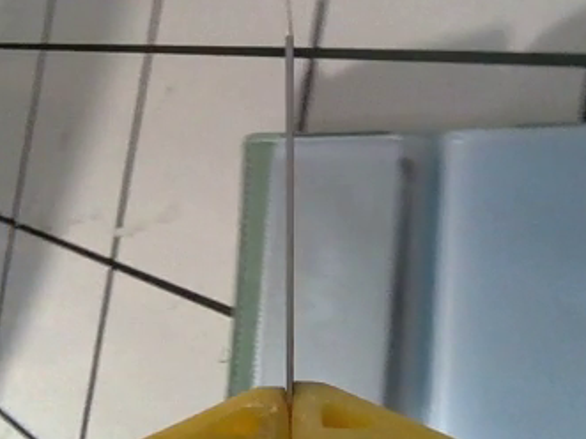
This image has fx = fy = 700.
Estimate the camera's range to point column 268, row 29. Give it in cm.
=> 26.5
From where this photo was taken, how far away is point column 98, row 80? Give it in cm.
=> 34.1
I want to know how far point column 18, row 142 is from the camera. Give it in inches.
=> 15.4
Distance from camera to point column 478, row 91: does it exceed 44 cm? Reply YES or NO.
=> NO
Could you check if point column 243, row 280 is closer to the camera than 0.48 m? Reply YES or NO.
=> YES
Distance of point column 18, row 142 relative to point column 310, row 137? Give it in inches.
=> 8.7
